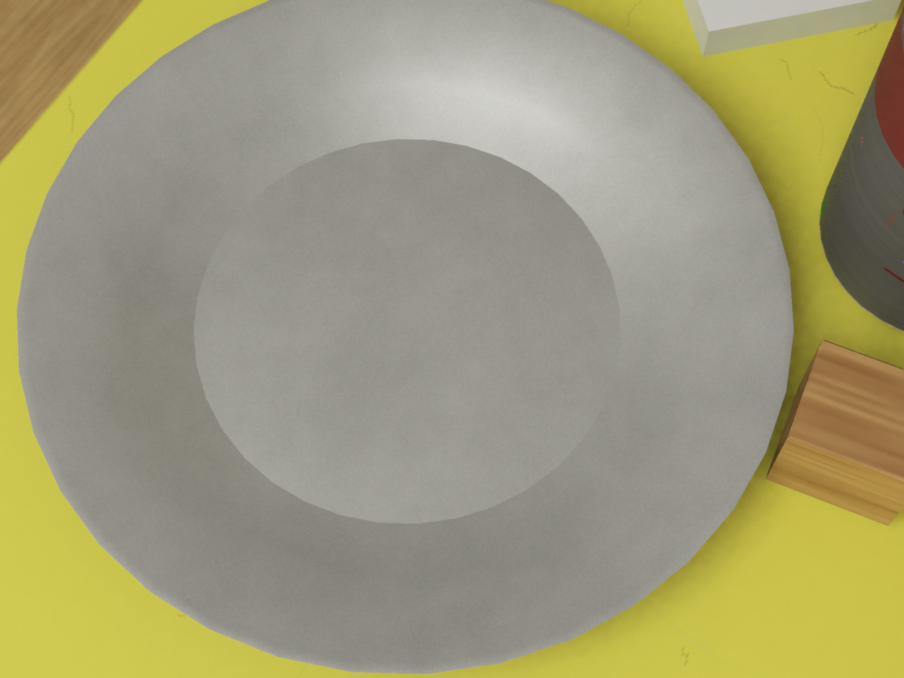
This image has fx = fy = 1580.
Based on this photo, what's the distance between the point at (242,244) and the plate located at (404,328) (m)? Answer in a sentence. The real-world distance between the point at (242,244) and the plate located at (404,328) is approximately 0.059 metres.
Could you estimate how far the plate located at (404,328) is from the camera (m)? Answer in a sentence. The range from the camera to the plate located at (404,328) is 0.480 metres.
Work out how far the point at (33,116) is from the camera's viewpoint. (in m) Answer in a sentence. From the lens, the point at (33,116) is about 1.534 metres away.
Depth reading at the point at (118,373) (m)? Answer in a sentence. The range from the camera to the point at (118,373) is 0.464 metres.
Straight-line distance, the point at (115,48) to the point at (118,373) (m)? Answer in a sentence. In the real scene, the point at (115,48) and the point at (118,373) are separated by 0.126 metres, point to point.
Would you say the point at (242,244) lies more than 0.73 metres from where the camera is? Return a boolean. False
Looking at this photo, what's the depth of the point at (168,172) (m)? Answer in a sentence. Seen from the camera, the point at (168,172) lies at a depth of 0.492 metres.
